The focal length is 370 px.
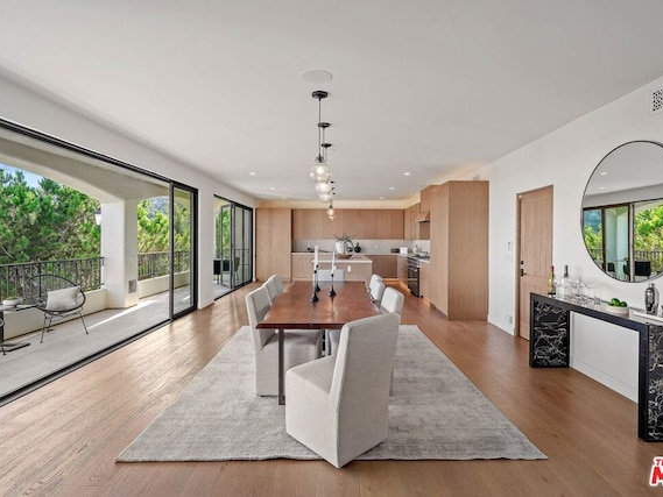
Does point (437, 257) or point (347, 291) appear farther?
point (437, 257)

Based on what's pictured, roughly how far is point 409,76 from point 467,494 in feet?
9.00

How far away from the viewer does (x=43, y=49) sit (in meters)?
2.46

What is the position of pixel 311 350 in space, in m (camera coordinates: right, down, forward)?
(-0.16, 0.85, 3.09)

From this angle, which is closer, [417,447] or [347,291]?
[417,447]

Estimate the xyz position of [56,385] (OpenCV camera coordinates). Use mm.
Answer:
(-2459, 1230, 3356)

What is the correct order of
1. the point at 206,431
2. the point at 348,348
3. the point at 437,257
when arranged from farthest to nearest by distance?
the point at 437,257 → the point at 206,431 → the point at 348,348

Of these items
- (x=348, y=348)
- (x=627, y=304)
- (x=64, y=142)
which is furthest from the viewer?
(x=64, y=142)

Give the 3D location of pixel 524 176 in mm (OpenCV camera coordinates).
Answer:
(2544, -950, 4902)

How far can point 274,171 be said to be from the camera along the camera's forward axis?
6829 mm

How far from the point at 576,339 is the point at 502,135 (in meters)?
2.41

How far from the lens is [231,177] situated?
750 cm

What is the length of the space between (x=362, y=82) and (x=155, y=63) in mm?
1523

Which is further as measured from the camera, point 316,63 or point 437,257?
point 437,257

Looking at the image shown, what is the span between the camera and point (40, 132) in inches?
129

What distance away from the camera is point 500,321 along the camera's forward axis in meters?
5.55

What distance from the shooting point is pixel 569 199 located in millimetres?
3943

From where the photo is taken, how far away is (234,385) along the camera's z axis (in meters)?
3.34

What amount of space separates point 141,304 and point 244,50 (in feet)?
21.0

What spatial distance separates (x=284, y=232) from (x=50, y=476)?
371 inches

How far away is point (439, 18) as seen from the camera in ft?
6.79

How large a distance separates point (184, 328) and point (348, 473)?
4063mm

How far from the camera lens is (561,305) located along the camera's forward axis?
3417 mm
